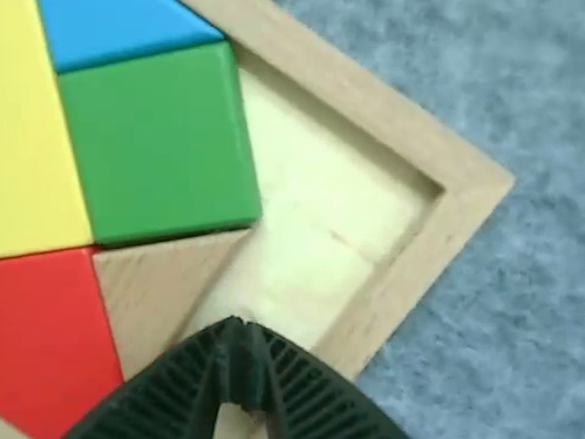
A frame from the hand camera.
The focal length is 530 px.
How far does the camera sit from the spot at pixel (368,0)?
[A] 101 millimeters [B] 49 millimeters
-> [A]
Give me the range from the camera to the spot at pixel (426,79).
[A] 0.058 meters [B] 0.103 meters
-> [B]
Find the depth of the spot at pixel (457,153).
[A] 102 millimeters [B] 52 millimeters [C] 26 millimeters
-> [A]
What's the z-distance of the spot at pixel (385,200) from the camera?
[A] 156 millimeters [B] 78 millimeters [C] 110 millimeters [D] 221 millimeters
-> [C]
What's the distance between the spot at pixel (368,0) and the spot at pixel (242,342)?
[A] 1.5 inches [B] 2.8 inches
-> [B]
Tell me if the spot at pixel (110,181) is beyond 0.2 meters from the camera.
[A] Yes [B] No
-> [B]
